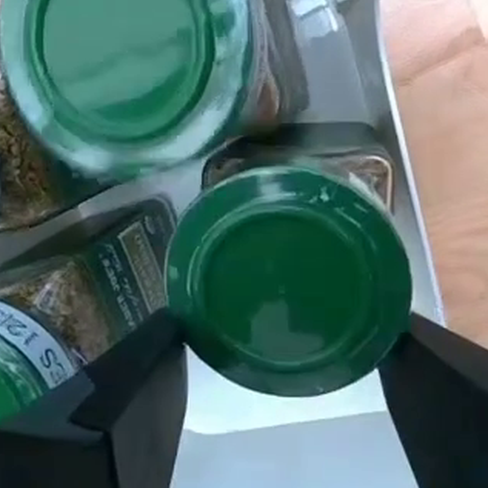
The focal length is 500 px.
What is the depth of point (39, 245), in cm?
16.1
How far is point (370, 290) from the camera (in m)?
0.083
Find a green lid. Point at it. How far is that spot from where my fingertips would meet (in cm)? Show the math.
Where the fingertips would meet: pixel (276, 332), depth ≈ 11.0 cm
Green lid: pixel (197, 325), depth ≈ 9.1 cm
Forward = object depth − fingertip depth = 9.1 − 11.0 = -1.9 cm
Right of the fingertips ≈ -1.6 cm
Down from the fingertips ≈ -0.4 cm
Straight-line distance = √(forward² + right² + down²) = √((-1.9)² + (-1.6)² + (-0.4)²) = 2.5 cm
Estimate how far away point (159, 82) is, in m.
0.079
